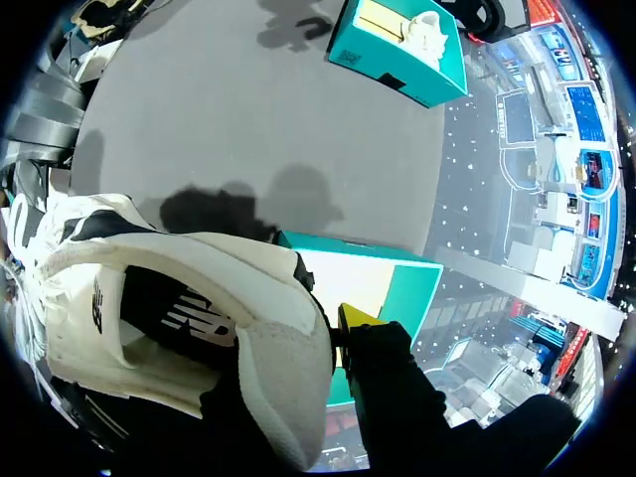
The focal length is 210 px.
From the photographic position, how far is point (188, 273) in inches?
2.52

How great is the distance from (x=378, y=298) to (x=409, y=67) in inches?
21.07

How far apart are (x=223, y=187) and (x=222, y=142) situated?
0.087 meters

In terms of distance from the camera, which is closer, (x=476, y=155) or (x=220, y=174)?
(x=220, y=174)

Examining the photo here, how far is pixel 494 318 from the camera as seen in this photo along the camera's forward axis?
29.86 inches

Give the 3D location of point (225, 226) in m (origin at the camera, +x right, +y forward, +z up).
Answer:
(-0.186, 0.371, 0.006)

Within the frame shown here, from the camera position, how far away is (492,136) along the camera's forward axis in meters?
0.552

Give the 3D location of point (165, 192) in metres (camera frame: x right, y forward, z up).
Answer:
(-0.307, 0.324, 0.072)

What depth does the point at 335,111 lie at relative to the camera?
15.47 inches

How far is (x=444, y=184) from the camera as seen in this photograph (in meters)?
0.503

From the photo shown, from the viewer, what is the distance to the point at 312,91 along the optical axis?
37.2cm

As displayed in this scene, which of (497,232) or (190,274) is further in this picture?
(497,232)

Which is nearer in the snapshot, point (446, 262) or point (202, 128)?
point (202, 128)

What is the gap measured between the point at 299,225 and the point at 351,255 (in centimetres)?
15.0

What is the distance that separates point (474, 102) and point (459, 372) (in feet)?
4.243

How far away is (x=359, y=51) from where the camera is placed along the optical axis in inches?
12.08

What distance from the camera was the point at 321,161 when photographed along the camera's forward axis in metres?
0.403

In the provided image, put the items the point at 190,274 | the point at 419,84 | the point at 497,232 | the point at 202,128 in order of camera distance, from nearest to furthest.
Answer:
the point at 190,274 → the point at 202,128 → the point at 419,84 → the point at 497,232

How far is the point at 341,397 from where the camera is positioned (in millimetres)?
378

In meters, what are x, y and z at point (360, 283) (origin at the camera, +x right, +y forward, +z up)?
(0.085, 0.464, -0.124)

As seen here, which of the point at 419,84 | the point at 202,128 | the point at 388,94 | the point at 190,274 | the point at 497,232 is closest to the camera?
the point at 190,274

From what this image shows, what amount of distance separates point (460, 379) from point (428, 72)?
57.53 inches

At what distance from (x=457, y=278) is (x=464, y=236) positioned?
14.5cm
